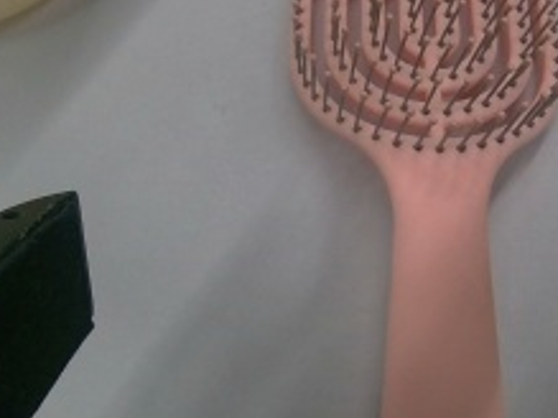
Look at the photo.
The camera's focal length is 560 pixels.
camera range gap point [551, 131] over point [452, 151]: 21 mm
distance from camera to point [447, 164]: 122 mm
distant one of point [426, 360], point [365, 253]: Point [365, 253]
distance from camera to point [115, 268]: 146 mm
